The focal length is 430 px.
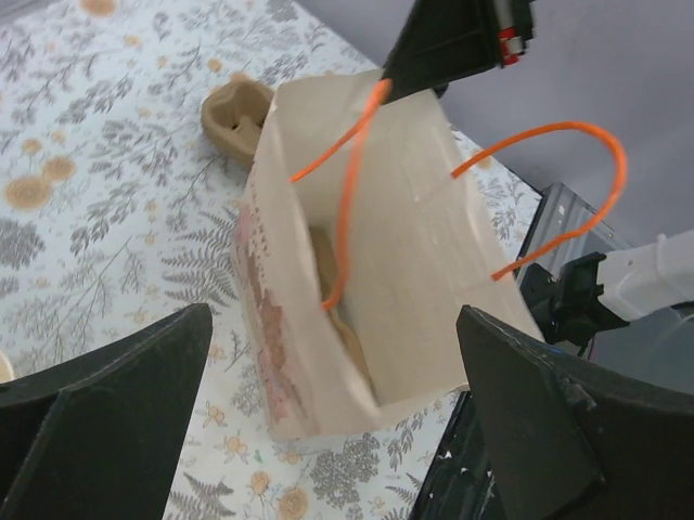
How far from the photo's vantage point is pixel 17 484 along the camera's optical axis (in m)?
0.063

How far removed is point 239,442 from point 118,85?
0.445 m

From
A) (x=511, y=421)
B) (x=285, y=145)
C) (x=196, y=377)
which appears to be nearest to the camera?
(x=511, y=421)

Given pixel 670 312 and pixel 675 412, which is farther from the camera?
pixel 670 312

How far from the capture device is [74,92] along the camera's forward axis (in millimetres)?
495

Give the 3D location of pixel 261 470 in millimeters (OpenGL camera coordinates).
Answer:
(-75, -202, -412)

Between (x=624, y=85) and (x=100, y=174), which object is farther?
(x=624, y=85)

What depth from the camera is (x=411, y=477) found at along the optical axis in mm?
460

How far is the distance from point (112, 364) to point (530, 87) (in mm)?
707

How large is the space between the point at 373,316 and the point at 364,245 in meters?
0.073

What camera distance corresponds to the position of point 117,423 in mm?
87

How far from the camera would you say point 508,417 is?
0.107 meters

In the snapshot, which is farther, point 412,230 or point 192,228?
point 192,228

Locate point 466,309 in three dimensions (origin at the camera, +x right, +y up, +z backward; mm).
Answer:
(43, -15, -143)

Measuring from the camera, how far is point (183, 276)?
1.503 ft

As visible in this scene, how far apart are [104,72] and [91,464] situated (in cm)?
57.3

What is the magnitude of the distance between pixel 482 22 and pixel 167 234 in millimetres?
369

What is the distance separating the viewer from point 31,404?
0.063 meters

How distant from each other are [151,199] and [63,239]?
9.7 centimetres

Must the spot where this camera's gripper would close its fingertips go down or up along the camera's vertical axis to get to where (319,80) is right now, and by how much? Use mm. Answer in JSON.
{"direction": "up", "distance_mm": 140}

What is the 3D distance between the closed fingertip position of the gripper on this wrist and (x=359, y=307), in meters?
0.297

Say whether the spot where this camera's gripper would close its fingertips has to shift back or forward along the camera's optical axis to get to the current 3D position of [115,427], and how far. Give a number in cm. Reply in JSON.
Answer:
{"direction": "back", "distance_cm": 6.3}

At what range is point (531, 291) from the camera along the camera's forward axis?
619 millimetres

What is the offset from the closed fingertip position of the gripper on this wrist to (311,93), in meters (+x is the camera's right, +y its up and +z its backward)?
(-0.017, 0.133, -0.137)

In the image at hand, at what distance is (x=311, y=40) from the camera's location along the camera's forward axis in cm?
66.8

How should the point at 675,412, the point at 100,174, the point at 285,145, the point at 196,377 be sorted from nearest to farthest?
the point at 675,412 < the point at 196,377 < the point at 285,145 < the point at 100,174

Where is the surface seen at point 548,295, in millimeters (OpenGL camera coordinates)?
(291, -43, -586)
